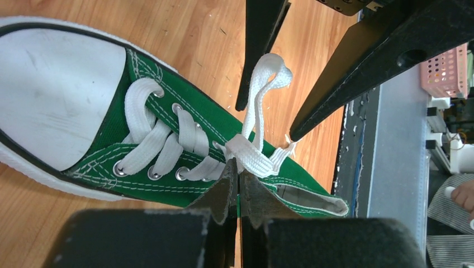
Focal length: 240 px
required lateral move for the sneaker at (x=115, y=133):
Left.
